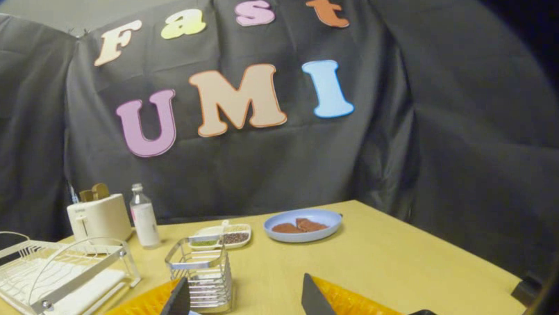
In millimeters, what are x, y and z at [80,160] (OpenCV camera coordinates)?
(-926, -32, 777)

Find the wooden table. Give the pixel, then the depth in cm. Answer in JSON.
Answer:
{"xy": [388, 266], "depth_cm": 30.7}

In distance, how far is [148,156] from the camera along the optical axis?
86.1 centimetres

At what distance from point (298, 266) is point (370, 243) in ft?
0.559

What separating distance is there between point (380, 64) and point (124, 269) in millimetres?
1197

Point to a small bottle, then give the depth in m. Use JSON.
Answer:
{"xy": [143, 215], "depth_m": 0.487}

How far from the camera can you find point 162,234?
0.607 m

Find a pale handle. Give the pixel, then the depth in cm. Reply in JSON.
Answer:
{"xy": [225, 224], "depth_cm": 60.7}

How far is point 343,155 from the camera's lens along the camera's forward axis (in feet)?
2.825

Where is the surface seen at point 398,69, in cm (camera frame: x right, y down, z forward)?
(55.2, -48.3, 86.9)

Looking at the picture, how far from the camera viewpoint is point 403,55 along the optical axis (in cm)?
85.0

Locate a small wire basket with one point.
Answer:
[206, 280]

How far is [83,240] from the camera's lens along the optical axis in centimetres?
37.0

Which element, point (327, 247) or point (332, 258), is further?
point (327, 247)

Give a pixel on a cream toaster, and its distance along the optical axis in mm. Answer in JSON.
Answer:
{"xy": [98, 216], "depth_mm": 445}

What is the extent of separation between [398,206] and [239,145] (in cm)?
71.8

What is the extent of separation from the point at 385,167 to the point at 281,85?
0.561m

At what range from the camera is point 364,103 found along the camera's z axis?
2.836ft

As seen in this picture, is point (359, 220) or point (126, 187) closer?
point (359, 220)

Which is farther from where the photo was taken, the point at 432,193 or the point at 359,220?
the point at 432,193

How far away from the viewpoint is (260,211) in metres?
0.894

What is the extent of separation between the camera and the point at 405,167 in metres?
0.849

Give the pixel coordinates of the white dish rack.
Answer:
[48,273]
